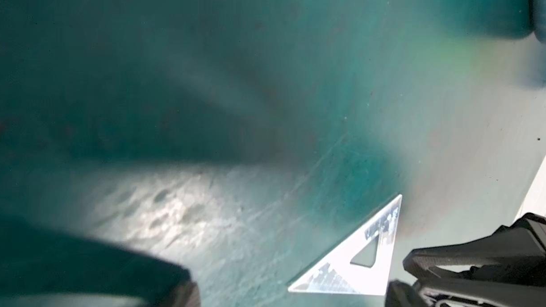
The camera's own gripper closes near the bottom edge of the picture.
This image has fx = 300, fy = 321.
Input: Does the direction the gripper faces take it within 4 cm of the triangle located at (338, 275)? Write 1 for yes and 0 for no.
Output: 0
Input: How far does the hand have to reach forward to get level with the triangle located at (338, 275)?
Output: 6.2 cm
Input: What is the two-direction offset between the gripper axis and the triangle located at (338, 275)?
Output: 2.7 cm to the right, 6.6 cm down
